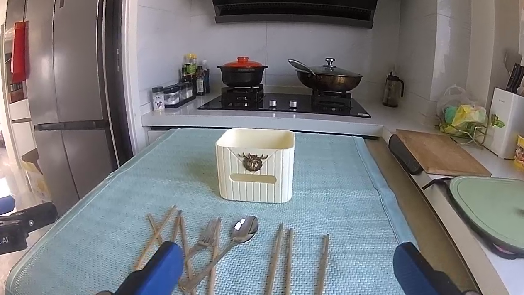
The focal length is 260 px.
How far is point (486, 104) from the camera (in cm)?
74.9
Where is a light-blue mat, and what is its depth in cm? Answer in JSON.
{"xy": [354, 171], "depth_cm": 69.2}
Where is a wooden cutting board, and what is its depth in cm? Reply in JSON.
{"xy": [441, 154], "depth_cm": 61.8}
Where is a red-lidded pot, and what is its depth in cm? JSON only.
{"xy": [242, 73], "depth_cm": 110.7}
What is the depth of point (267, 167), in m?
0.50
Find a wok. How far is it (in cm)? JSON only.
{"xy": [329, 79], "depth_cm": 103.7}
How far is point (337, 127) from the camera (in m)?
0.94
